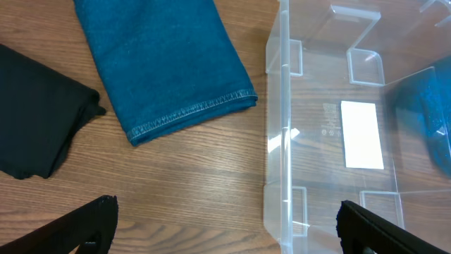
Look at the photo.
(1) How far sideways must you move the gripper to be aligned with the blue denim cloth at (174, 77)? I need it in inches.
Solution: 3.1 to the left
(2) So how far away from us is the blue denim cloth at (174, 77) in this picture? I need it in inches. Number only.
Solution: 13.6
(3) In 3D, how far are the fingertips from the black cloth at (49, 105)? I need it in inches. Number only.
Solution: 13.5
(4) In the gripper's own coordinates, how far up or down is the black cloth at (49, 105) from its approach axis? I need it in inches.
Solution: 1.6 down
